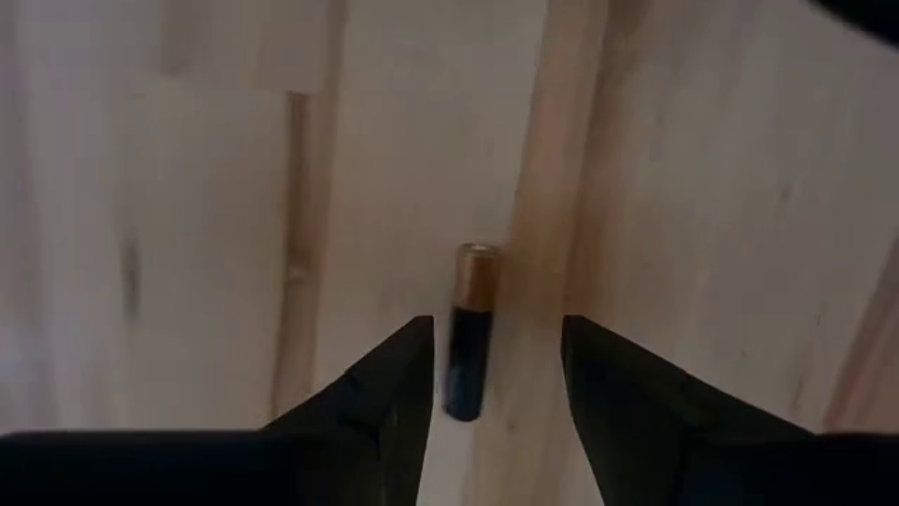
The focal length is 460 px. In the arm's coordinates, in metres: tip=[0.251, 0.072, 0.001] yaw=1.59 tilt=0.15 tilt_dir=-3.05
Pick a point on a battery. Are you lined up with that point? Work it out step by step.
Battery: at (471, 335)
Where the gripper would land: (494, 333)
Offset right in the picture: about -0.006 m
Offset up in the picture: about 0.000 m
Picture right, in the arm's axes = (cos(yaw), sin(yaw)) = (cos(1.59), sin(1.59)) = (-0.019, 1.000)
Picture up, in the arm's axes = (-sin(yaw), cos(yaw)) = (-1.000, -0.019)
Move = offset right * picture right + offset up * picture up = -0.006 * (-0.019, 1.000) + 0.000 * (-1.000, -0.019) = (0.000, -0.006) m
Goal = tip + move = (0.251, 0.072) + (0.000, -0.006) = (0.251, 0.066) m
Length of the move = sqrt(0.000^2 + (-0.006)^2) = 0.006 m
Lined up (within 0.02 m)? 0.006 < 0.02, so yes
